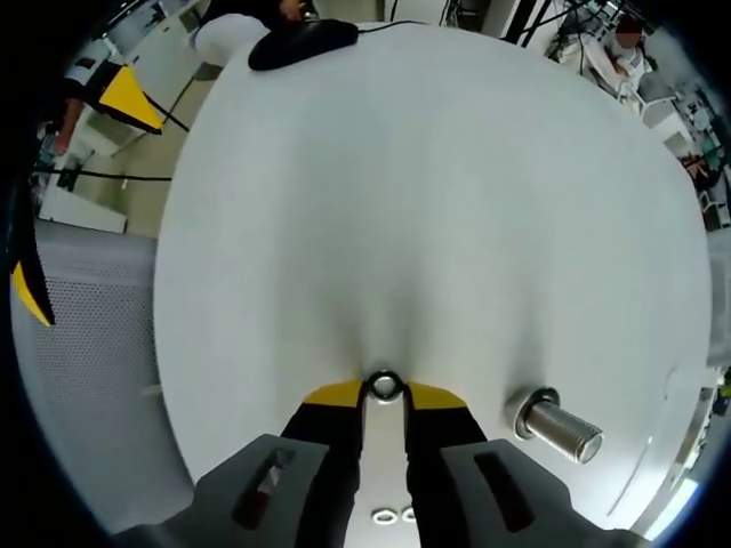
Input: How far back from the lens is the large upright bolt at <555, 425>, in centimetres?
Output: It's roughly 7.8cm from the lens.
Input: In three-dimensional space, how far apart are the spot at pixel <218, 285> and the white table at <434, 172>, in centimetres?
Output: About 14.8cm.
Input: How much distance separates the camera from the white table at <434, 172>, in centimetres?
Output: Somewhere near 13.2cm.
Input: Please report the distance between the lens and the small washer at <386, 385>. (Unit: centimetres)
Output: Approximately 11.9cm.
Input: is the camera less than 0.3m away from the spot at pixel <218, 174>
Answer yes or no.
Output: Yes.
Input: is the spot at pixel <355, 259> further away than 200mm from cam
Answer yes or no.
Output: No.
